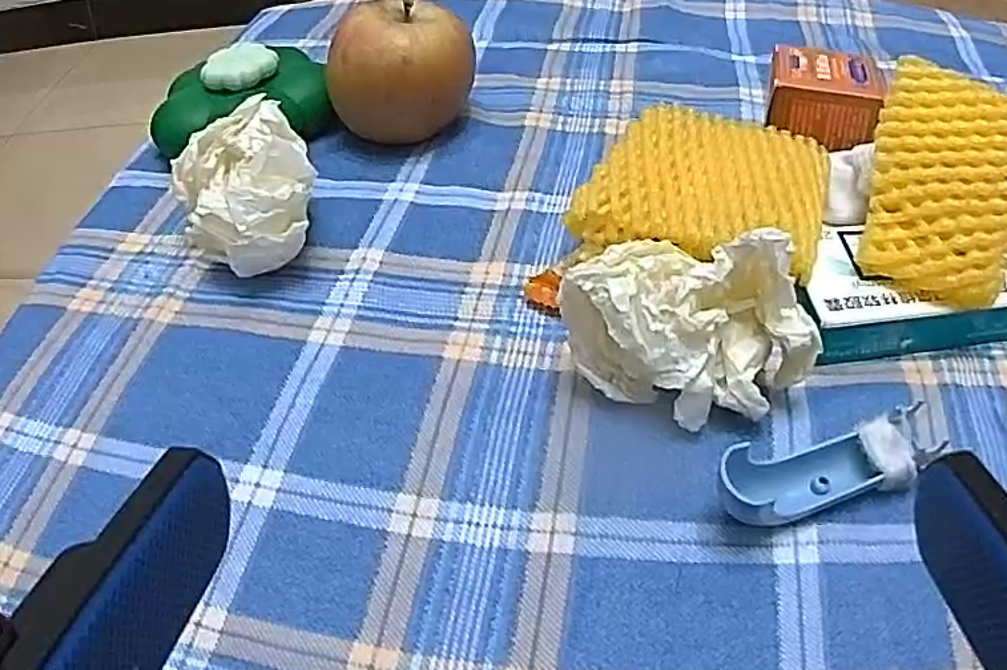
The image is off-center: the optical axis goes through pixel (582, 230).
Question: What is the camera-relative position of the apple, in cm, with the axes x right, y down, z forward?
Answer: -7.6, -6.9, 33.7

